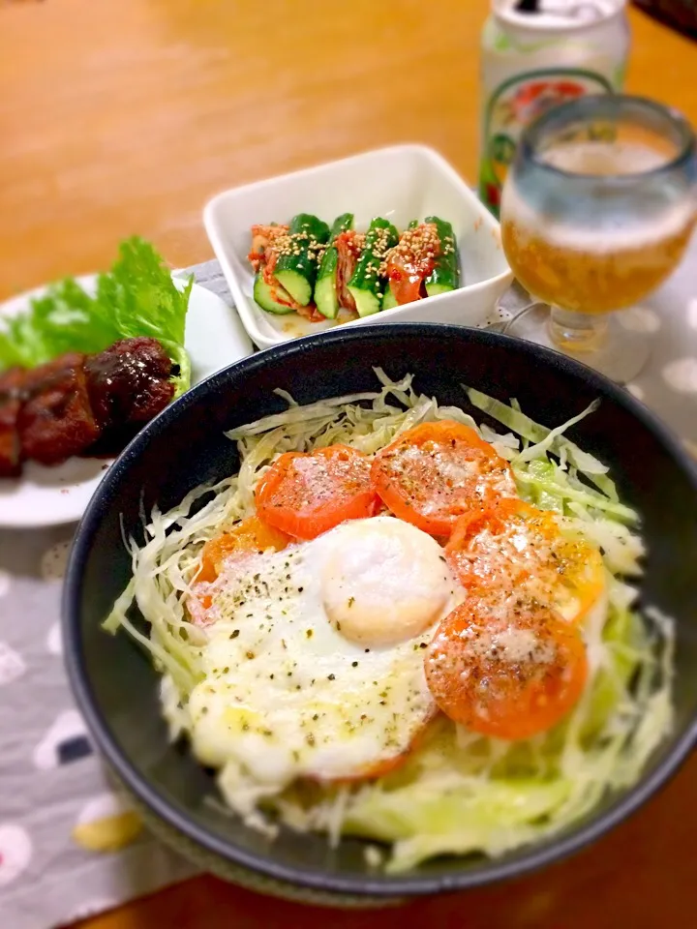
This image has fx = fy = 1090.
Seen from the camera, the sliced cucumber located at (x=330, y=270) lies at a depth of 52.7 centimeters.
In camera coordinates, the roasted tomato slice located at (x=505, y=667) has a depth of 37.0 centimeters.
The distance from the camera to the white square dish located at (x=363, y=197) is 57.2 centimeters.
